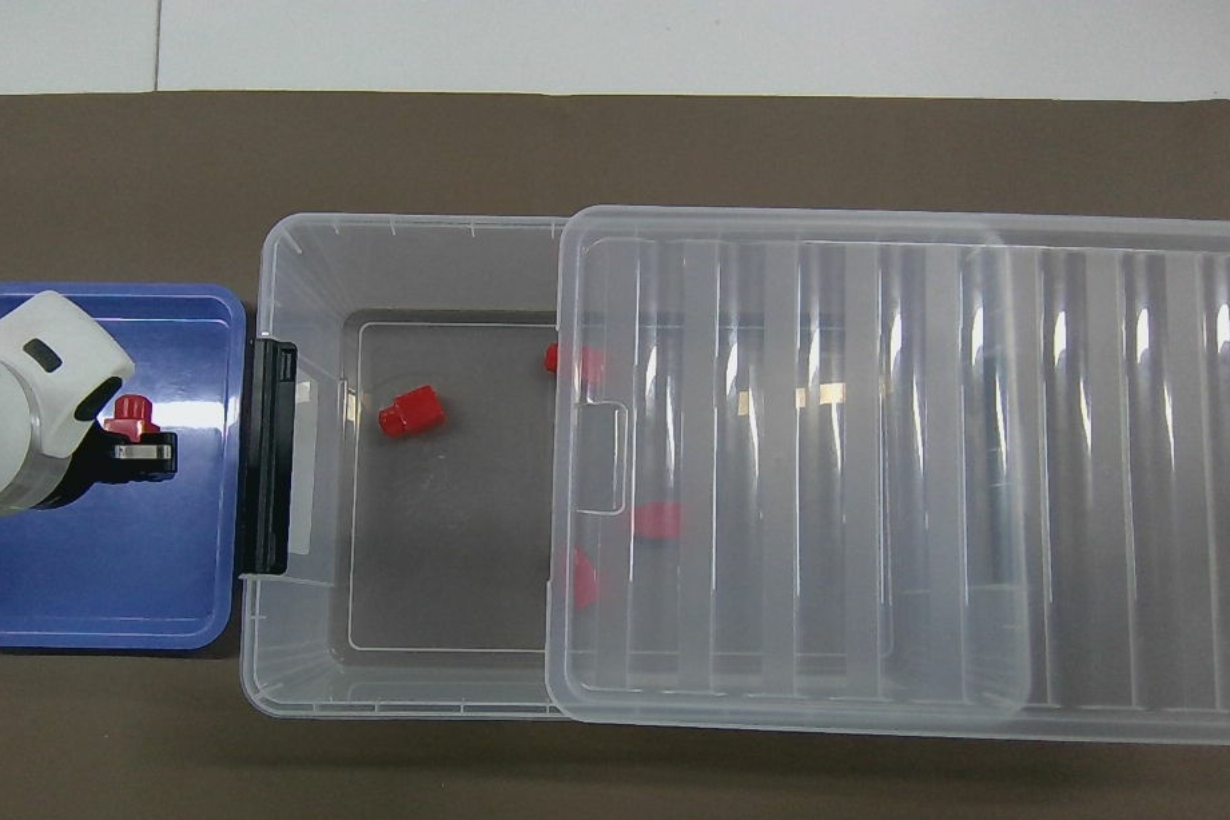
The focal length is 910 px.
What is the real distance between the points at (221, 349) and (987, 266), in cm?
66.1
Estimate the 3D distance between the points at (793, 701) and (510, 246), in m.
0.50
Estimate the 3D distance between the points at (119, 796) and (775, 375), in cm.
67.1
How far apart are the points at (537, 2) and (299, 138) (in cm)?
27.6
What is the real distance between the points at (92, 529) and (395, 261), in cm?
37.7
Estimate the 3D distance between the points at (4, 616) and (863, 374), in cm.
77.8
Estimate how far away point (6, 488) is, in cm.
47.6
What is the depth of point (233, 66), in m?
0.91
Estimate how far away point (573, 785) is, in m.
0.83
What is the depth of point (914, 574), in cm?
67.6
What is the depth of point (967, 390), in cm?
69.7
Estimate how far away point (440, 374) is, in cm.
87.3
